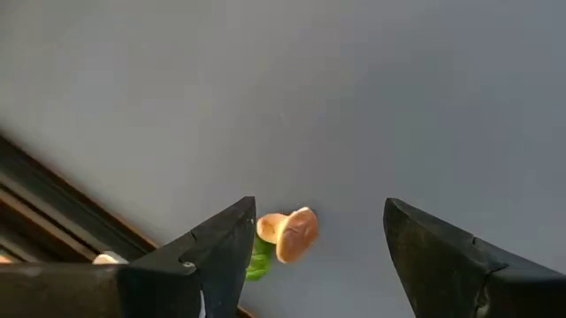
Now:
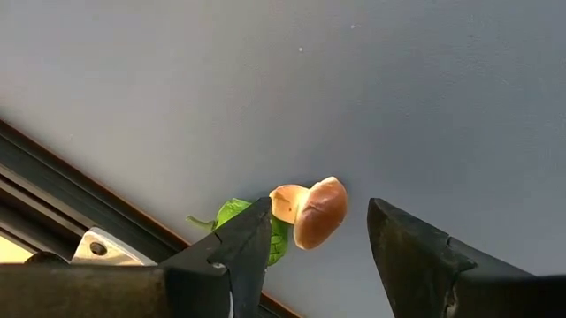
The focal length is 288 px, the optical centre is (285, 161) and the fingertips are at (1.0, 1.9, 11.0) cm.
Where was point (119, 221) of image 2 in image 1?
[129, 248]
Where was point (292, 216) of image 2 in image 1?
[275, 237]
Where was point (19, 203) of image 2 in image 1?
[32, 228]
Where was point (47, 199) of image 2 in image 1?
[64, 224]
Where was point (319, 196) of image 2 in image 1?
[295, 220]
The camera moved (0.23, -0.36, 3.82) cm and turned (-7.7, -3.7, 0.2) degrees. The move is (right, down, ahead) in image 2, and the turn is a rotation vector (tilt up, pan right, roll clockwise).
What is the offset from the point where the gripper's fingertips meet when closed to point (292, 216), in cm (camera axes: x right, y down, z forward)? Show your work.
Match in image 1: (275, 237)
Lens distortion: small
Without the rotation = (275, 237) rotated by (7.7, 3.7, -0.2) degrees = (294, 197)
Parallax in y = 197 - 216 = -19 px
Pixels from centre = 197 - 161 = 36 px
Depth = (focal length * move down - pixels from centre * move ahead) / parallax = (288 * (-0.36) - 36 * 3.82) / (-19) = (-103.68 - 137.52) / (-19) = -241.2 / (-19) = 12.7 cm
Right of the camera = (x - centre x) * depth / focal length = (292 - 285) * 12.7 / 288 = 0.3 cm
Down from the camera = (y - centre y) * depth / focal length = (216 - 161) * 12.7 / 288 = 2.4 cm
Offset = (right, down, depth) - fingertips = (0.3, 2.4, 12.7) - (1.0, 1.9, 11.0) = (-0.7, 0.5, 1.7) cm
Between the fingers? maybe
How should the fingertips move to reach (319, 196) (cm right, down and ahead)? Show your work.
Match in image 1: (295, 220)
Lens distortion: small
Without the rotation = (295, 220) rotated by (7.7, 3.7, -0.2) degrees = (314, 181)
Parallax in y = 181 - 196 = -15 px
Pixels from centre = 181 - 161 = 20 px
Depth = (focal length * move down - pixels from centre * move ahead) / parallax = (288 * (-0.36) - 20 * 3.82) / (-15) = (-103.68 - 76.4) / (-15) = -180.08 / (-15) = 12.0 cm
Right of the camera = (x - centre x) * depth / focal length = (319 - 285) * 12.0 / 288 = 1.4 cm
Down from the camera = (y - centre y) * depth / focal length = (196 - 161) * 12.0 / 288 = 1.5 cm
Offset = (right, down, depth) - fingertips = (1.4, 1.5, 12.0) - (1.0, 1.9, 11.0) = (0.4, -0.4, 1.0) cm
Between the fingers? maybe
